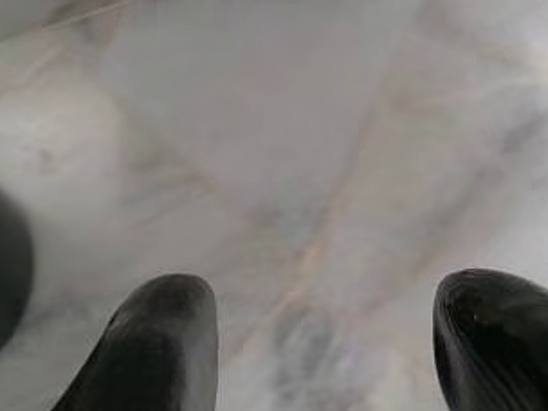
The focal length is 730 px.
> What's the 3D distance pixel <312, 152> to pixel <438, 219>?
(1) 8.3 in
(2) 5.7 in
2
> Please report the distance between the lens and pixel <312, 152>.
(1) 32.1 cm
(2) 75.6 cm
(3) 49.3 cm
2
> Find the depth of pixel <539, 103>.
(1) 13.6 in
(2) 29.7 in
2
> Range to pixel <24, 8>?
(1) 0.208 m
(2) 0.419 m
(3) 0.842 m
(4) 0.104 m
3
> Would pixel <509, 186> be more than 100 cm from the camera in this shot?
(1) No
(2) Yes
1
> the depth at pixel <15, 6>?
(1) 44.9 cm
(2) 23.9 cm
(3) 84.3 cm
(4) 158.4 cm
3
